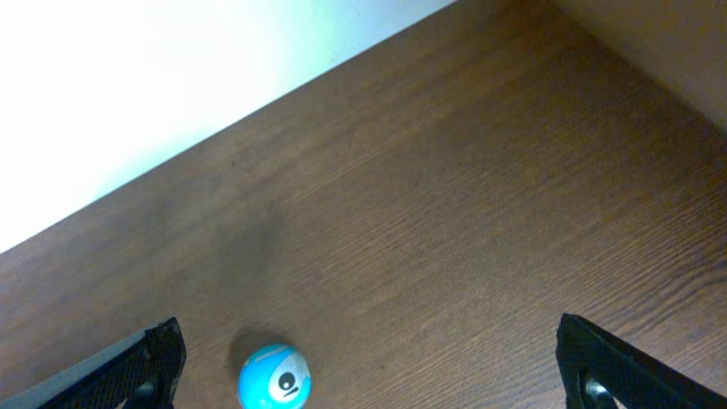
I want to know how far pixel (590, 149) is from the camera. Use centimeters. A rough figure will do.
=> Roughly 37 cm.
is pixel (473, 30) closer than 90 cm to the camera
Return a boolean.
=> True
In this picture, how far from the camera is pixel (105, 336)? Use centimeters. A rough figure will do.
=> Roughly 38 cm.
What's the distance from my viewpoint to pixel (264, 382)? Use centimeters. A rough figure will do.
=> Roughly 28 cm.
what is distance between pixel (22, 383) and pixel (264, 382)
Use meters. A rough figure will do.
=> Roughly 0.29 m.
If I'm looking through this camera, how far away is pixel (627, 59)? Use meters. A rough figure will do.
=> Roughly 0.41 m.
